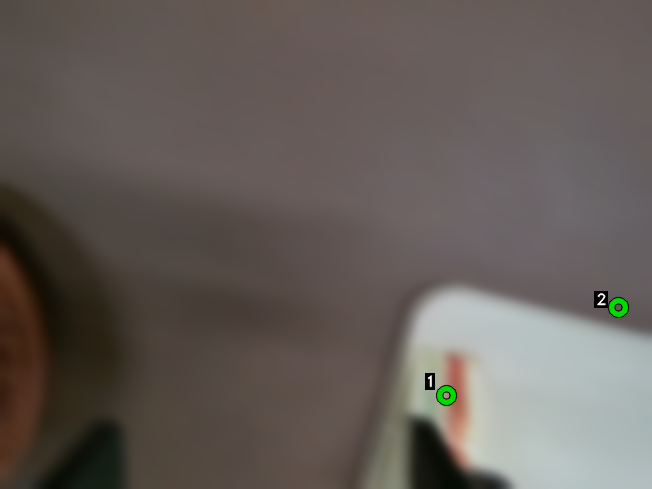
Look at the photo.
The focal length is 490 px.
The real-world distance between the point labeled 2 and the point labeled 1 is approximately 16 centimetres.
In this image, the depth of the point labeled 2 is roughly 38 centimetres.
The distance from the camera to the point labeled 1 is 36 centimetres.
